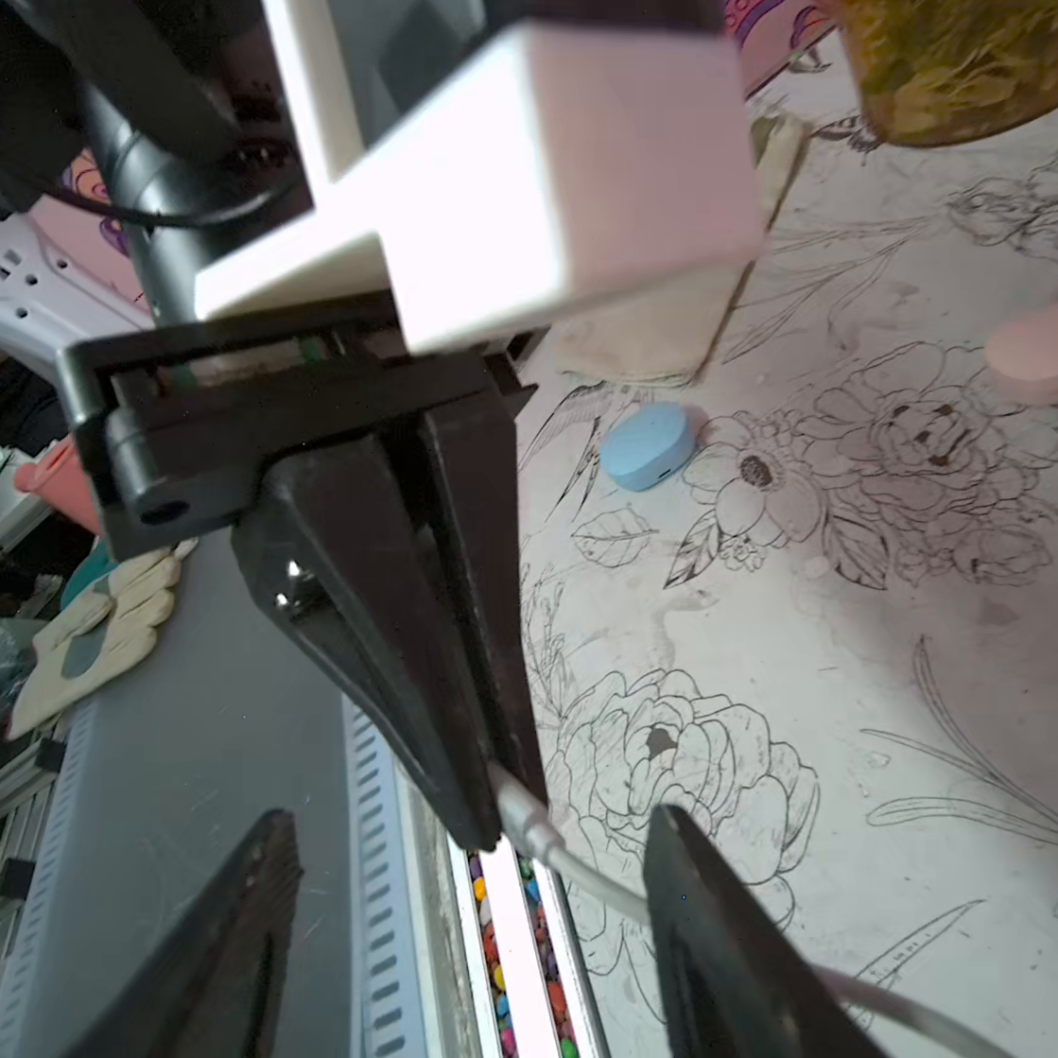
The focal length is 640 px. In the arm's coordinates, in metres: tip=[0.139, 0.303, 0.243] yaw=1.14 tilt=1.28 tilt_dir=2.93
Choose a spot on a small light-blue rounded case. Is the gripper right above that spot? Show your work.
Small light-blue rounded case: pixel (649, 444)
Going straight down, the gripper lands at: (832, 1011)
Gap right in the picture ~ -0.009 m
Gap up in the picture ~ 0.258 m
Picture right, in the arm's axes = (cos(yaw), sin(yaw)) = (cos(1.14), sin(1.14)) = (0.418, 0.909)
Picture up, in the arm's axes = (-sin(yaw), cos(yaw)) = (-0.909, 0.418)
Move = gap right * picture right + gap up * picture up = -0.009 * (0.418, 0.909) + 0.258 * (-0.909, 0.418) = (-0.238, 0.100) m
Goal = tip + move = (0.139, 0.303) + (-0.238, 0.100) = (-0.099, 0.403) m
Distance to move = sqrt((-0.238)**2 + 0.100**2) = 0.258 m
Lined up (within 0.02 m)? 0.258 >= 0.02, so no
